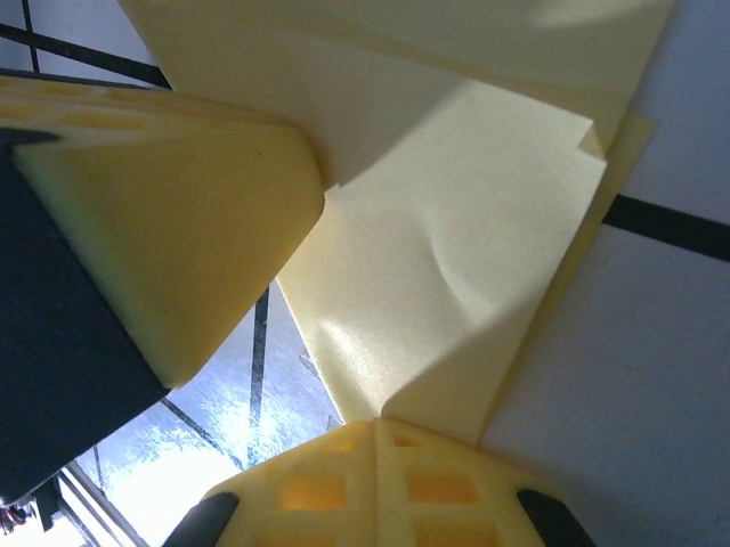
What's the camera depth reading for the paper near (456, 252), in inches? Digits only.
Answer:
2.7
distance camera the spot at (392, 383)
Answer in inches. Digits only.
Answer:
3.3
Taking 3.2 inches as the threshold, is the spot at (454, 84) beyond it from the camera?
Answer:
no
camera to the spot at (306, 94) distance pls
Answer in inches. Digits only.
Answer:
3.0
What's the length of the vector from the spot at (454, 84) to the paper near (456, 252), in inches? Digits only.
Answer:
0.9
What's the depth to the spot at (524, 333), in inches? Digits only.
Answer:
2.7
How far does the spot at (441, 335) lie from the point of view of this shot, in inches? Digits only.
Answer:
3.0
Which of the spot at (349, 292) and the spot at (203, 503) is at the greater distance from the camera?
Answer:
spot at (349, 292)
